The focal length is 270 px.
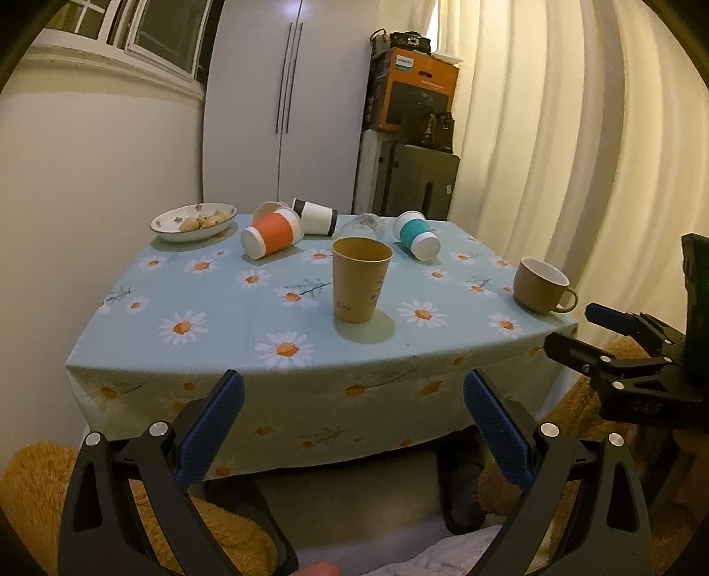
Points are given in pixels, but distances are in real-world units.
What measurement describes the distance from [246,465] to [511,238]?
49.83 inches

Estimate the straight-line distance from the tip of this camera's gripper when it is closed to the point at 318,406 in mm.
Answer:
193

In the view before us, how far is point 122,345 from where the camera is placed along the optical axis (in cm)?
23.1

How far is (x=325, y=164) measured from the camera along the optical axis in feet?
5.379

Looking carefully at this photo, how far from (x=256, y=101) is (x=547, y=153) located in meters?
1.591

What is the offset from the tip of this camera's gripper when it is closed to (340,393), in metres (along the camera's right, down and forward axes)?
(-0.017, 0.074, 0.161)

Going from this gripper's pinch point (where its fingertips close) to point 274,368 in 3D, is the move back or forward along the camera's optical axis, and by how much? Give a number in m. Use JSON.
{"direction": "forward", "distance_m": 0.125}

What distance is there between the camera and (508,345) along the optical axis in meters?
0.340

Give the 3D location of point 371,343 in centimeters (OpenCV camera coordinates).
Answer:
(1.7, 5.3, 30.7)

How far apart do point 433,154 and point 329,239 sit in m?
1.042

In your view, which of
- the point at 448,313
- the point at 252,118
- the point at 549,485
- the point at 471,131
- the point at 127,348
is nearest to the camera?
the point at 549,485

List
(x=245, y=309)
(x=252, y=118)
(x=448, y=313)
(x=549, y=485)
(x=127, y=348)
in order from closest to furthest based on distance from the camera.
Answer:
1. (x=549, y=485)
2. (x=127, y=348)
3. (x=245, y=309)
4. (x=448, y=313)
5. (x=252, y=118)

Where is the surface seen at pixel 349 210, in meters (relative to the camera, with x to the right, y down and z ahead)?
(-0.042, -0.602, 1.865)

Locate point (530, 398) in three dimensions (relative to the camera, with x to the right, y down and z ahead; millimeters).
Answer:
(355, 208, 445)

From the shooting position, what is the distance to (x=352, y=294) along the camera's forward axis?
1.014 feet

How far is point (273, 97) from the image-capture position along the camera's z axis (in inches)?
51.13

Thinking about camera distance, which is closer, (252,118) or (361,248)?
(361,248)

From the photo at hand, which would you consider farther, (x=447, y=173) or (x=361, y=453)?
(x=447, y=173)

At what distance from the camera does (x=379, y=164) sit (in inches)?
58.79

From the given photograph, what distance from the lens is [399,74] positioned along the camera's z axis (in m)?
1.146

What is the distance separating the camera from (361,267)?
0.284 metres

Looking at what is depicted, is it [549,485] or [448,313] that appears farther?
[448,313]

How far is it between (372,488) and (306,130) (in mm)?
1801

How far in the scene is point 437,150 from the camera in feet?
4.147

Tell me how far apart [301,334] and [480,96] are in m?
1.516

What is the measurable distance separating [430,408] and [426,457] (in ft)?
1.090

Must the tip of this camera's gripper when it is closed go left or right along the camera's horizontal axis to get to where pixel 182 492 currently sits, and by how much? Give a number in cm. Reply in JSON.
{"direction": "left", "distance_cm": 4.0}
